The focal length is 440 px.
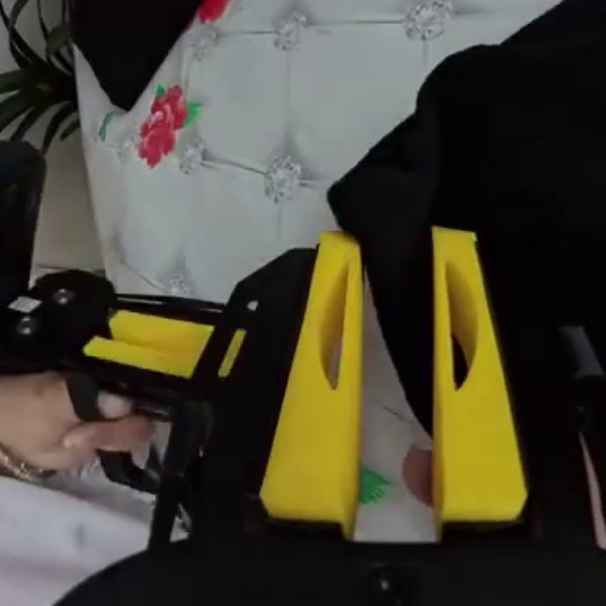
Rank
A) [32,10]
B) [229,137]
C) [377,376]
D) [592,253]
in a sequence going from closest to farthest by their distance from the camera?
[592,253]
[377,376]
[229,137]
[32,10]

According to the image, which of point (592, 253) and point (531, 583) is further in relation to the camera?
point (592, 253)

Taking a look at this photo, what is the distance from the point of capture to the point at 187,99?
0.41 m

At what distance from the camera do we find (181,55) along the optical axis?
16.72 inches

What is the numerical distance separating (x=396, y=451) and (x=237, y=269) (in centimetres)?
18.1

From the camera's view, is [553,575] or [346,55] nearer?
[553,575]

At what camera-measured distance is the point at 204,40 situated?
399mm

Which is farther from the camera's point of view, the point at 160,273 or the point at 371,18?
the point at 160,273

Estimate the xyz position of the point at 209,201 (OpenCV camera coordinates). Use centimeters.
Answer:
(-8.2, -8.5, 36.9)

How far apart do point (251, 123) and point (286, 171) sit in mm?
66

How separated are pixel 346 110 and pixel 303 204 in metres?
0.07

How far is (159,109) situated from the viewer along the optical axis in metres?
0.44

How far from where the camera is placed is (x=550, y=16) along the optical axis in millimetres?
178

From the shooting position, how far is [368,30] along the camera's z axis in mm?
270

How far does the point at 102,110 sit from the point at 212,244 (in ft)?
1.11

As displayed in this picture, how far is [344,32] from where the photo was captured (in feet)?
0.93

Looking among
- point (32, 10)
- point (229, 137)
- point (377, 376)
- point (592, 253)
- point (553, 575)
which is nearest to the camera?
point (553, 575)

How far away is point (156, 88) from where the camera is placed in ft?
1.48

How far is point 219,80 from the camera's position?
376 mm

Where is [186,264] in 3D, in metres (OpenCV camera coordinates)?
(-0.104, -0.032, 0.386)

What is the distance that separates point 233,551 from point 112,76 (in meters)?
0.56

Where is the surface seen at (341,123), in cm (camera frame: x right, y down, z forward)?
(2.4, -12.1, 28.2)

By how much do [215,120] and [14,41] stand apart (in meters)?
1.06
